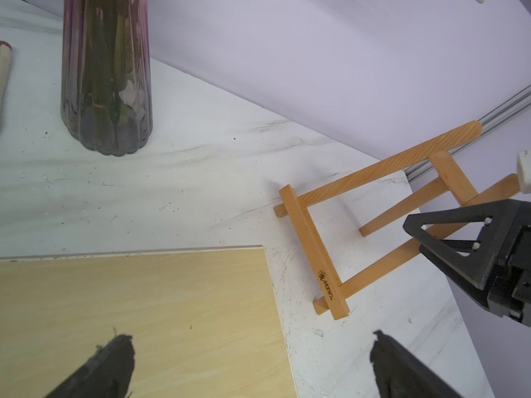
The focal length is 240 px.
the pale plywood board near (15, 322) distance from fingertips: 24.9 cm
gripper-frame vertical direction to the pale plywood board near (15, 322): down
